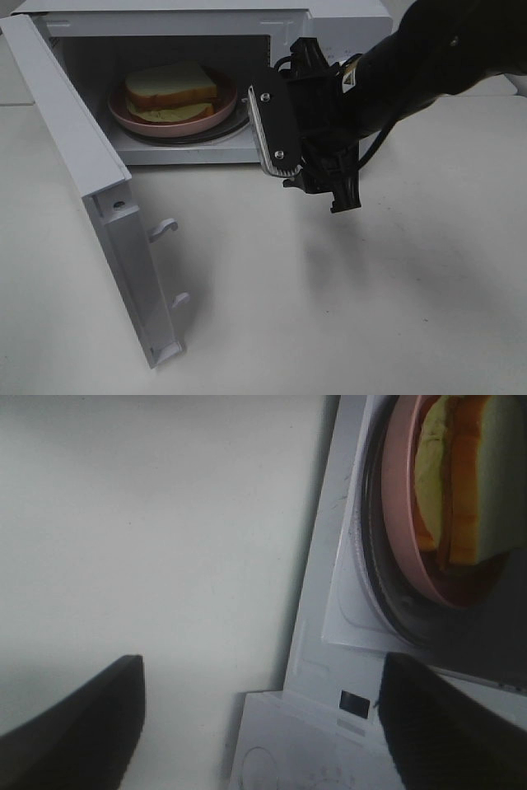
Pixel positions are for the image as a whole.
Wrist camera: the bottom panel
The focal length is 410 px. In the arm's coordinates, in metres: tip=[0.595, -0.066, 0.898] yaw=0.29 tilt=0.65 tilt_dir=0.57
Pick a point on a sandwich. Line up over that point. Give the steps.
Sandwich: at (461, 476)
Spot straight below the gripper: (99, 586)
Gap right in the picture ≈ 0.247 m
Gap up in the picture ≈ 0.069 m
Picture right, in the arm's axes = (cos(yaw), sin(yaw)) = (cos(0.29), sin(0.29)) = (0.958, 0.286)
Picture up, in the arm's axes = (-sin(yaw), cos(yaw)) = (-0.286, 0.958)
Move = gap right · picture right + gap up · picture up = 0.247 · (0.958, 0.286) + 0.069 · (-0.286, 0.958) = (0.217, 0.137) m
New position = tip + move = (0.595, -0.066) + (0.217, 0.137) = (0.812, 0.071) m
Length of the move = √(0.217² + 0.137²) = 0.257 m
Already lined up (within 0.02 m)? 0.257 ≥ 0.02, so no
